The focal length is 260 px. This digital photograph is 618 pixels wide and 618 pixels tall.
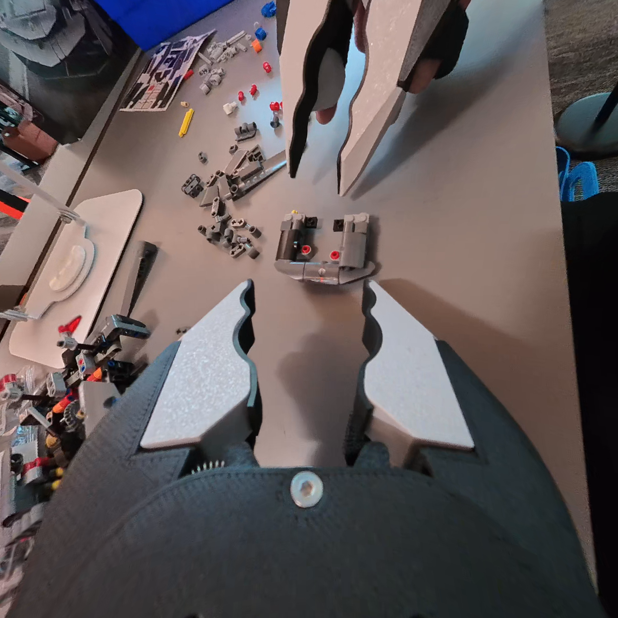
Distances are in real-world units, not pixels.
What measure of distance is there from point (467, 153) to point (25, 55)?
664 mm

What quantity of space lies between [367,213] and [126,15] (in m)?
0.61

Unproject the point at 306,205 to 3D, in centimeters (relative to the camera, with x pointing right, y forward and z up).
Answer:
(-0.2, 21.1, 8.4)

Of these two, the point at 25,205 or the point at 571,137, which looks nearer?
the point at 571,137

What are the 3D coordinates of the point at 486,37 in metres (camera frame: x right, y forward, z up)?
(0.131, 0.192, 0.201)

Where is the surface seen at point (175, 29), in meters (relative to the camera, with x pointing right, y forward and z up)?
(-0.231, 0.450, 0.485)

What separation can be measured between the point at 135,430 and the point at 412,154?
22.0 centimetres

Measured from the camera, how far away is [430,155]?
180 mm

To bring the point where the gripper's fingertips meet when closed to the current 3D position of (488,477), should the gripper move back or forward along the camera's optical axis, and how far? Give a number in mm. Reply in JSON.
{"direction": "back", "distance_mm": 97}

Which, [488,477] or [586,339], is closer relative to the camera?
[488,477]

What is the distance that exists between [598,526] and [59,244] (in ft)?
1.84

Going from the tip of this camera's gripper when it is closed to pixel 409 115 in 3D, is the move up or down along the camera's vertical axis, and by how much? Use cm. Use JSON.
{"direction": "up", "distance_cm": 13.2}

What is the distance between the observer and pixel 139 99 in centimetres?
42.7

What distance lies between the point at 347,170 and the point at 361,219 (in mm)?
32

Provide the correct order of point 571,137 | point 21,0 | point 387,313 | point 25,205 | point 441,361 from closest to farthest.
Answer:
point 441,361, point 387,313, point 21,0, point 571,137, point 25,205

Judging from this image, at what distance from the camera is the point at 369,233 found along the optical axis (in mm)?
180

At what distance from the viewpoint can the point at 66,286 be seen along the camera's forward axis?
0.31 metres

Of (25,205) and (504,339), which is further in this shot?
(25,205)

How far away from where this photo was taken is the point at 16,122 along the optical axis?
11.122ft

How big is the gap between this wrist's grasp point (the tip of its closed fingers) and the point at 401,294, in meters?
0.06

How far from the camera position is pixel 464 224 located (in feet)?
0.51

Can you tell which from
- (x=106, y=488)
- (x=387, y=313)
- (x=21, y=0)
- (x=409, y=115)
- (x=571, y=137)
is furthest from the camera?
(x=571, y=137)

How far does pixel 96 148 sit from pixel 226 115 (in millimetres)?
305

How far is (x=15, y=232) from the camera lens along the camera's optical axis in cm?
46.6

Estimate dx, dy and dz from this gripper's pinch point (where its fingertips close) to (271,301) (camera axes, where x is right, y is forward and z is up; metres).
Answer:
(-0.028, 0.043, -0.010)

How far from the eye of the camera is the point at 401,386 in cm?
7.4

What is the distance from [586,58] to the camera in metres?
0.92
